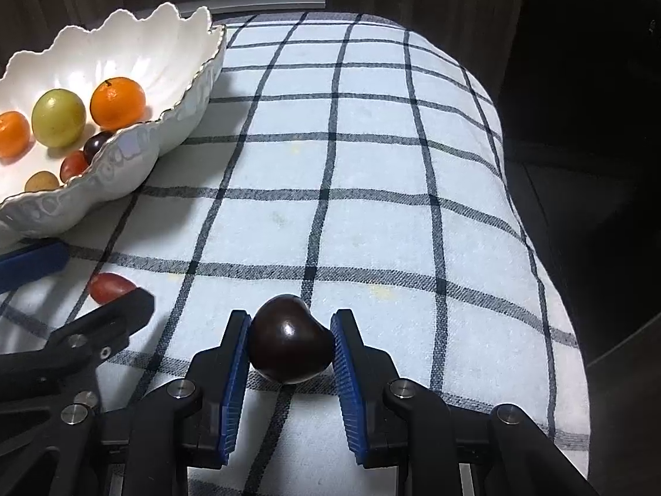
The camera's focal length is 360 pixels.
- I'd like to know the width of the dark cherry at column 289, row 338.
- 0.027 metres
- What's the camera's distance to the checked cloth at column 345, row 171?
A. 0.210 metres B. 0.452 metres
- A
- What depth does the camera see the dark cherry at column 289, row 338 at?
A. 0.103 metres B. 0.028 metres C. 0.015 metres D. 0.054 metres
- A
- How far away from the viewer does the red grape at column 111, row 287 sit?
A. 0.158 metres B. 0.566 metres C. 0.299 metres
- A
